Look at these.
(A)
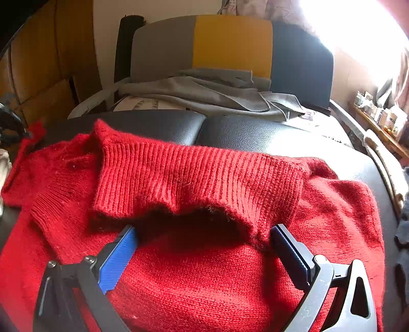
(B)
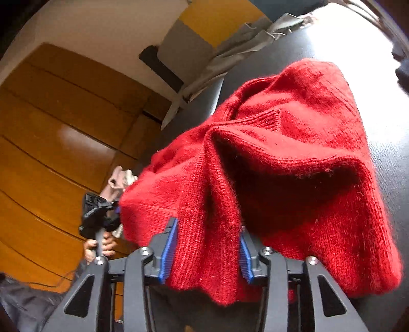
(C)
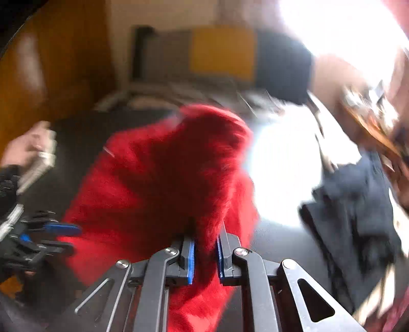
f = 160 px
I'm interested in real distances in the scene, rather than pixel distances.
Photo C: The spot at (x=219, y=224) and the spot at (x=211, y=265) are 2.8cm apart.
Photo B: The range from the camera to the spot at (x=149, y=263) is 7.0cm.
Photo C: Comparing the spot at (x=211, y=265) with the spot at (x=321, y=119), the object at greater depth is the spot at (x=321, y=119).
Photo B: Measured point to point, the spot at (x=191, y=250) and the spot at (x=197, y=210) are 2.8cm apart.
